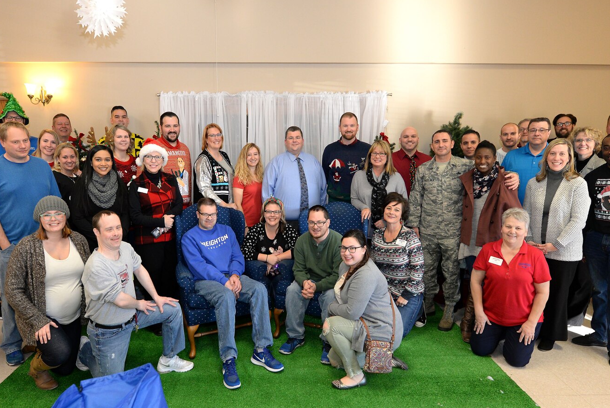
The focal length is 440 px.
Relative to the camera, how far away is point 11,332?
303 centimetres

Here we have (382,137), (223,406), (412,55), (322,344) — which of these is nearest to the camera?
(223,406)

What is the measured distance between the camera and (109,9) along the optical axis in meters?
4.70

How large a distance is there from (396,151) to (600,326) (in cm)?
238

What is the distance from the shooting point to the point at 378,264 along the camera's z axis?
3.30 meters

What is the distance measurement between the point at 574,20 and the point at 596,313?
11.7 ft

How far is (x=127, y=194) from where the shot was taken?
11.1 feet

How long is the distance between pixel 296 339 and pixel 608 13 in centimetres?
518

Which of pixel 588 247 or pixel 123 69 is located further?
pixel 123 69

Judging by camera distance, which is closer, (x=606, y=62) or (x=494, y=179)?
(x=494, y=179)

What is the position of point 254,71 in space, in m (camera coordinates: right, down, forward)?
(-0.61, -1.57, 5.42)

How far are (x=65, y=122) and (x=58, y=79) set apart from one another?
2.68 ft

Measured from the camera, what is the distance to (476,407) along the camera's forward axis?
2571mm

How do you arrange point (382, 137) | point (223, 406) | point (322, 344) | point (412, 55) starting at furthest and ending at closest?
1. point (412, 55)
2. point (382, 137)
3. point (322, 344)
4. point (223, 406)

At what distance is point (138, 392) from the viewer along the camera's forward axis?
121cm

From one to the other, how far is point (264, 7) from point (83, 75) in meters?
2.29

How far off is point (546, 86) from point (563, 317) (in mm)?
3280

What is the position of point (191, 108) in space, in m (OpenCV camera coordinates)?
(-1.38, -1.14, 5.42)

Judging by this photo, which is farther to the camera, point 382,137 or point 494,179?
point 382,137

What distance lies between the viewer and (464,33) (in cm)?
534

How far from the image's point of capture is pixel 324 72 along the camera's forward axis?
544 centimetres

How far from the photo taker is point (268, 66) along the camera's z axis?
17.8ft

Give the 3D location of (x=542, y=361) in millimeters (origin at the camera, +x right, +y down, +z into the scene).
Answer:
(1755, 1166, 3187)
